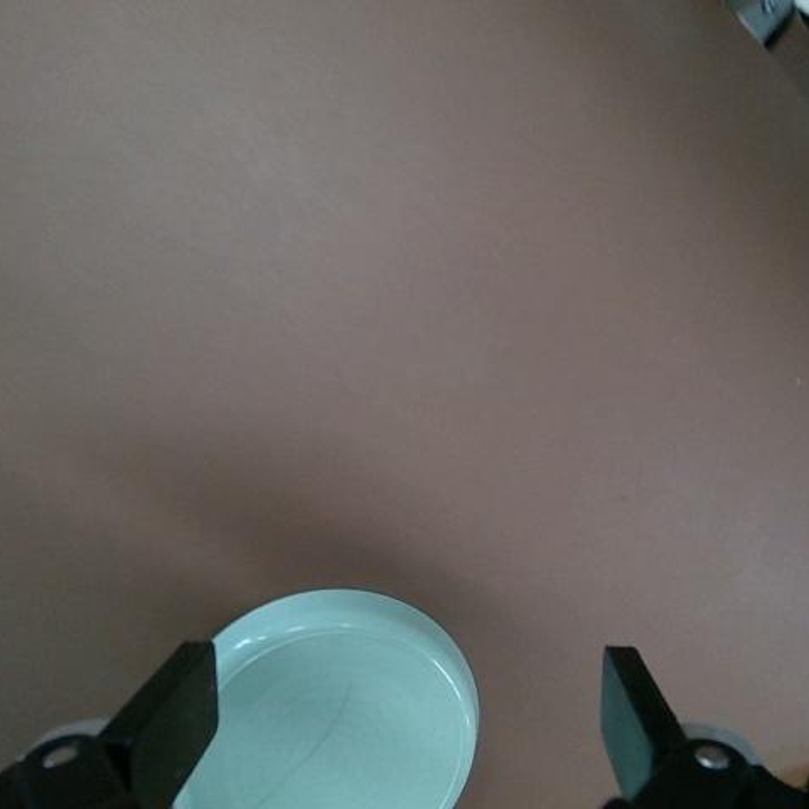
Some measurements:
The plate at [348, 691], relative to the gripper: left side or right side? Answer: left
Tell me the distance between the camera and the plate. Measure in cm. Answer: around 36.6 cm
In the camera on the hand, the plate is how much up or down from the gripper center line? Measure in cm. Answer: down: 11.3 cm
